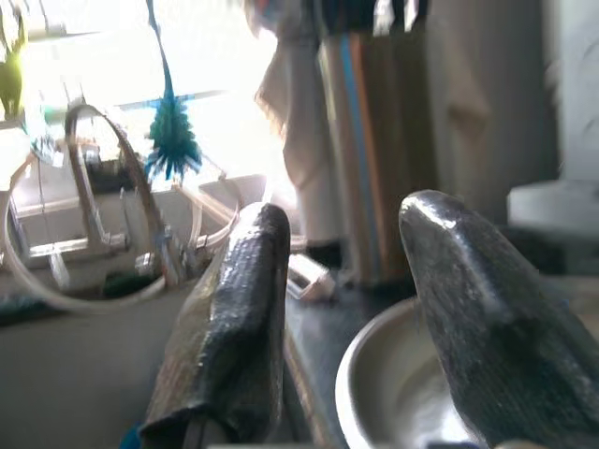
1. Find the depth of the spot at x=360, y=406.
I'd say 17.5 cm.
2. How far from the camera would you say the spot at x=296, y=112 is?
Roughly 41.3 cm from the viewpoint.
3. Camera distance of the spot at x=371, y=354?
20.6 cm.
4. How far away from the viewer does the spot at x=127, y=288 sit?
Roughly 48.8 cm from the viewpoint.
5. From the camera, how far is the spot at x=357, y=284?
Maybe 36.5 cm.
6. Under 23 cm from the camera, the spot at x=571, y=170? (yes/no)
no
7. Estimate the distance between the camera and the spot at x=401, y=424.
Roughly 17.8 cm.
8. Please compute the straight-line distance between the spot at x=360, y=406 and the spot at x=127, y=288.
That's roughly 40.1 cm.
